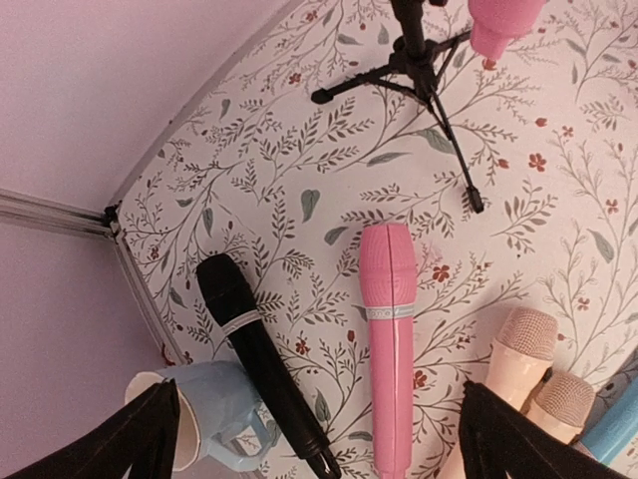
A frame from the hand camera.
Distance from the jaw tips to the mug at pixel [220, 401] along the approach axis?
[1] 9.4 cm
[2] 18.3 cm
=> 1
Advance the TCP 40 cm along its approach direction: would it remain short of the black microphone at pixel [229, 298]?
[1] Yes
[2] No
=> 2
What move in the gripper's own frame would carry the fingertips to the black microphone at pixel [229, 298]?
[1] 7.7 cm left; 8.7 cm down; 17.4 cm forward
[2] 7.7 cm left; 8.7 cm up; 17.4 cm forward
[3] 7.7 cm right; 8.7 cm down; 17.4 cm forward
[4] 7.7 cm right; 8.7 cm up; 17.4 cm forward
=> 1
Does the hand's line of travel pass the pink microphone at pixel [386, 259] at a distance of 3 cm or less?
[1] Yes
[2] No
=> 2
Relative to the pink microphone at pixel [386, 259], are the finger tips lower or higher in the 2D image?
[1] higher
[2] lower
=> 2
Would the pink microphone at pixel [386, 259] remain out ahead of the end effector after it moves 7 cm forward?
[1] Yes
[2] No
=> 1
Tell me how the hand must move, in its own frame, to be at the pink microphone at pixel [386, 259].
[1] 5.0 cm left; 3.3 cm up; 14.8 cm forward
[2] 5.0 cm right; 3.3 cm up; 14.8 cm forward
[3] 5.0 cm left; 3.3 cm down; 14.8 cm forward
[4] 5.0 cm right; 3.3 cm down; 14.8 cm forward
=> 4
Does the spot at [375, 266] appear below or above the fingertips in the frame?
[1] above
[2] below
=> 1
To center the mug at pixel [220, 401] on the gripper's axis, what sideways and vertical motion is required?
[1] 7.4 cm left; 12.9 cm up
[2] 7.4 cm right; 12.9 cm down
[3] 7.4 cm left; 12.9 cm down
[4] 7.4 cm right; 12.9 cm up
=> 3
